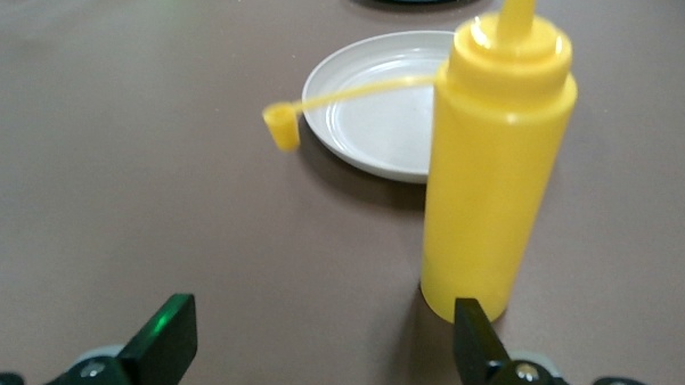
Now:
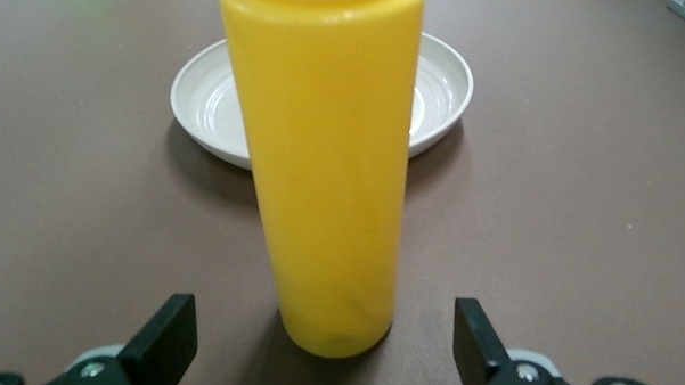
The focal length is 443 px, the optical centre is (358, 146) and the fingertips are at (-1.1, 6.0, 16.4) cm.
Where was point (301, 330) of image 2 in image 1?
[443, 306]
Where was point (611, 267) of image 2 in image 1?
[684, 264]
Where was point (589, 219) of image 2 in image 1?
[665, 222]
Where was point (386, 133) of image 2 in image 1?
[534, 188]
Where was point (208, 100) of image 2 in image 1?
[333, 109]
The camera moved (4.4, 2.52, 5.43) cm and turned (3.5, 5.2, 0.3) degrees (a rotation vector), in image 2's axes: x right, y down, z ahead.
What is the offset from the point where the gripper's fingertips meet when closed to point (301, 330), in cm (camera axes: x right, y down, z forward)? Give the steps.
Match in image 1: (443, 306)
Lens distortion: small
Corrected for the turn = (443, 306) rotated by (-3.5, -5.2, -0.3) degrees = (404, 335)
Parallax in x = 404 - 301 = 103 px
Pixels from centre = 404 - 358 = 46 px
Depth = (focal length × move right - pixels from centre × move ahead) / parallax = (443 × 4.4 - 46 × 5.43) / 103 = (1949.2 - 249.78) / 103 = 1699.42 / 103 = 16.5 cm
Right of the camera = (x - centre x) × depth / focal length = (301 - 358) × 16.5 / 443 = -2.1 cm
Down from the camera = (y - centre y) × depth / focal length = (330 - 146) × 16.5 / 443 = 6.9 cm
Offset = (right, down, depth) - fingertips = (-2.1, 6.9, 16.5) - (-1.1, 6.0, 16.4) = (-1.0, 0.9, 0.1) cm
Is that point where the fingertips would close? yes
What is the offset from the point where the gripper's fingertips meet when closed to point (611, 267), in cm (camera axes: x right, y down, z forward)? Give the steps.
Match in image 1: (684, 264)
Lens distortion: small, but the shift is too small to rely on once the turn is undone
Depth by eye ≈ 20.1 cm
Right of the camera = (x - centre x) × depth / focal length = (611 - 358) × 20.1 / 443 = 11.5 cm
Down from the camera = (y - centre y) × depth / focal length = (267 - 146) × 20.1 / 443 = 5.5 cm
Offset = (right, down, depth) - fingertips = (11.5, 5.5, 20.1) - (-1.1, 6.0, 16.4) = (12.6, -0.5, 3.7) cm
Is that point where the fingertips would close? no
